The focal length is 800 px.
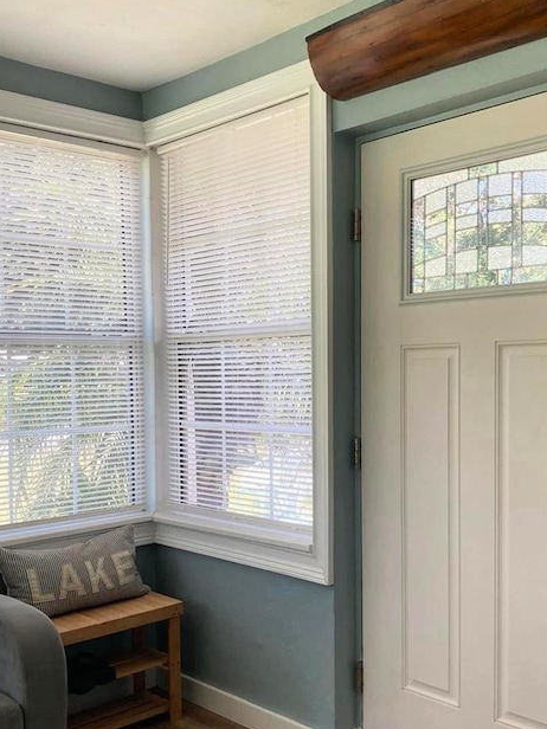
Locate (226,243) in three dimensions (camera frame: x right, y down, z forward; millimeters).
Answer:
(-174, -449, 3009)

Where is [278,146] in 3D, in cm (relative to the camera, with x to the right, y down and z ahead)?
(2, -75, 280)

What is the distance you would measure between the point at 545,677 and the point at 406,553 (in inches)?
21.5

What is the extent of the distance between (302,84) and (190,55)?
19.8 inches

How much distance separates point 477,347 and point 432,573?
0.71m

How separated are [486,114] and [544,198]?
0.31m

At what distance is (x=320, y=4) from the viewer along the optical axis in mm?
2517

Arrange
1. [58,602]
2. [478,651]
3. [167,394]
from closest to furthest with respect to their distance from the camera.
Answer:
[478,651], [58,602], [167,394]

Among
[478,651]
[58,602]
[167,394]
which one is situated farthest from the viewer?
[167,394]

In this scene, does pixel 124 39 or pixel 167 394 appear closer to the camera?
pixel 124 39

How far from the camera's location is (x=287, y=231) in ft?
9.12

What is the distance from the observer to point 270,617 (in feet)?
9.25

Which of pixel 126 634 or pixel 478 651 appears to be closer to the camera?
pixel 478 651

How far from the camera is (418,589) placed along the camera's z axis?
2.49 metres

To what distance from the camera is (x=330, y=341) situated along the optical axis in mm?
2609

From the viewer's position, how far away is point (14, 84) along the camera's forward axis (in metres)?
2.94

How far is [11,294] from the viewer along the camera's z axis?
2906 mm

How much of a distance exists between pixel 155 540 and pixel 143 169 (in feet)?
4.97

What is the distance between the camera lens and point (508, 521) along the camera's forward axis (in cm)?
227

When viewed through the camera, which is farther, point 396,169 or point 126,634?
point 126,634

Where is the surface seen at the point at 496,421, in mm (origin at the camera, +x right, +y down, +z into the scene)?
(640, 165, 2298)

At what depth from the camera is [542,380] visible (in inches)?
86.6

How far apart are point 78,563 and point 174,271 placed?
1.19 metres
